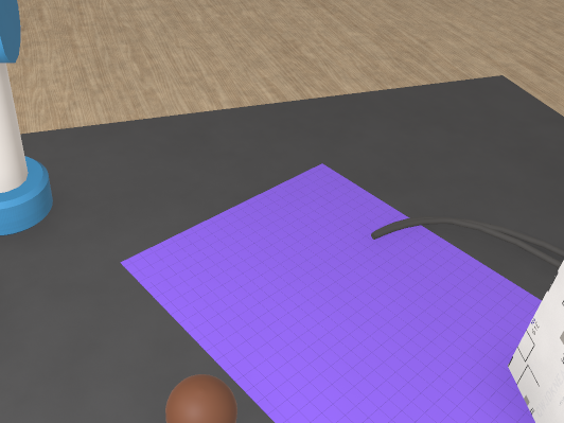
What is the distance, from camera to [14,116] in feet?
1.491

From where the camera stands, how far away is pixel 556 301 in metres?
0.378

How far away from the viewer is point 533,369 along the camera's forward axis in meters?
0.402

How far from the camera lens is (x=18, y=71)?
98.60 inches

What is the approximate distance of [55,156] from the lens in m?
0.579

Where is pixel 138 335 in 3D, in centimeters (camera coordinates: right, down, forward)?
(-10.3, 8.8, 42.0)

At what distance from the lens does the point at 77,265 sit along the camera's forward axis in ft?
1.531

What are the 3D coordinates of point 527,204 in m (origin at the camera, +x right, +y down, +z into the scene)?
(0.235, -0.008, 0.593)

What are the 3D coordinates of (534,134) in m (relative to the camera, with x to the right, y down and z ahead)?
(0.288, -0.089, 0.703)

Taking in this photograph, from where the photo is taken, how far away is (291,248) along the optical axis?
0.508 metres

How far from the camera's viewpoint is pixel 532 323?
1.323 feet

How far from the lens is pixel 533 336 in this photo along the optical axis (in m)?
0.402
